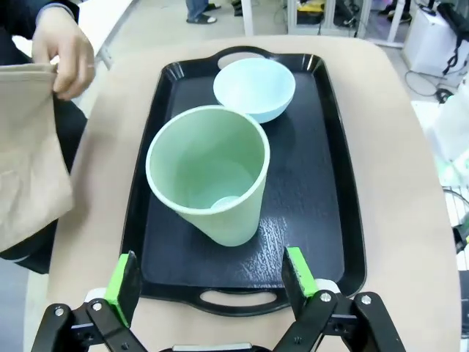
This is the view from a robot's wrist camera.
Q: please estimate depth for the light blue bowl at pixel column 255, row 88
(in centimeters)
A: 37.7
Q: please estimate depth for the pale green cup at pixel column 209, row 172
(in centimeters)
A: 27.5
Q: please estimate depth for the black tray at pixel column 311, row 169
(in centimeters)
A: 34.6
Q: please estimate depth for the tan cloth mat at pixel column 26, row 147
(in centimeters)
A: 25.3
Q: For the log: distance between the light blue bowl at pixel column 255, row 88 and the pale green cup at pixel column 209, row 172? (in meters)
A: 0.175
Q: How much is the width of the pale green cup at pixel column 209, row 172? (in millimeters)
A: 85
